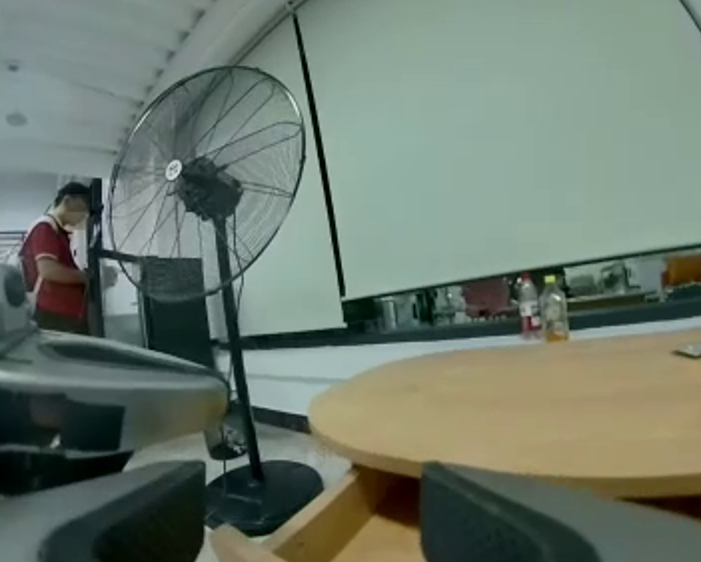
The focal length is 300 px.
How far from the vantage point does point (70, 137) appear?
2363mm

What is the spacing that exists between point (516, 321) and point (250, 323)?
4.893 ft

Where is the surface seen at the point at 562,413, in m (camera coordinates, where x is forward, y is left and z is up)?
(0.249, -0.206, -0.119)

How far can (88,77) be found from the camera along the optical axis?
72.09 inches

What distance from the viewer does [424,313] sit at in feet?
4.756

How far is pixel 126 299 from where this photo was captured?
1384mm

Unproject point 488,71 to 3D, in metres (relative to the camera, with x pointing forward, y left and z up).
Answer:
(1.072, -0.564, 0.835)

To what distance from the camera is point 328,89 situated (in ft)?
4.933

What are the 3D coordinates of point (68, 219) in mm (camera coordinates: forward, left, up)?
(1234, 1511, 388)

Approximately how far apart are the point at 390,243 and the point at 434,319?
16.42 inches

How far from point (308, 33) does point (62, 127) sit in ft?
9.114

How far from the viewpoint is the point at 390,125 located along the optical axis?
1317mm

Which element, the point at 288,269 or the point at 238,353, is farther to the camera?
the point at 288,269

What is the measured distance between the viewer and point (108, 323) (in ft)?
4.007

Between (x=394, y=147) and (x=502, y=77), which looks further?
(x=394, y=147)

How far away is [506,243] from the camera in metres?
1.073

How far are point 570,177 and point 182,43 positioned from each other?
2.831 meters

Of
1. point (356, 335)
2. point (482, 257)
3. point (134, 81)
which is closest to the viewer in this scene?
point (482, 257)

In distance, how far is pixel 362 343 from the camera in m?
1.559

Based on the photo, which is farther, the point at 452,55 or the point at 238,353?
the point at 452,55

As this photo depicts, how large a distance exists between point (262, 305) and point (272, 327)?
0.157m

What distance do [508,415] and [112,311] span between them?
1.723 metres

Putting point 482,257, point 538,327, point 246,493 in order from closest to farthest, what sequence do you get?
point 246,493, point 538,327, point 482,257
